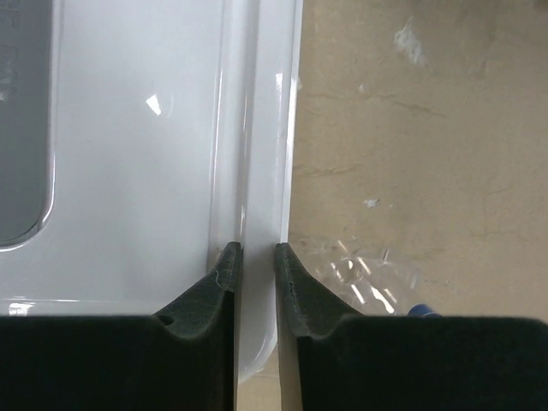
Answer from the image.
| real distance pixel (304, 255) to pixel (76, 217) (cm) | 12 |
| real distance pixel (360, 292) to pixel (318, 250) (cm) | 4 |
| real distance pixel (304, 247) to pixel (342, 216) (cm) | 3 |
| depth reading for pixel (76, 217) (cm) | 15 |
| pixel (342, 216) observed depth (cm) | 22 |
